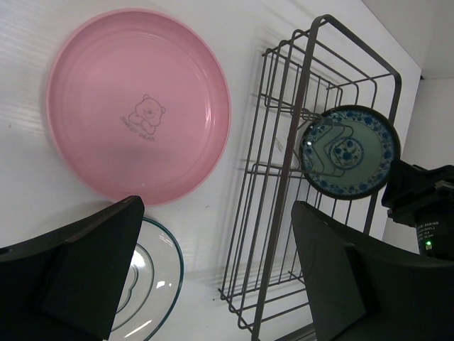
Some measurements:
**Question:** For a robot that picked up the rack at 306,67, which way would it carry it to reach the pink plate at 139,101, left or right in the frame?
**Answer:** left

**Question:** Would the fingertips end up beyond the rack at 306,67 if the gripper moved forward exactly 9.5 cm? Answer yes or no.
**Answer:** no

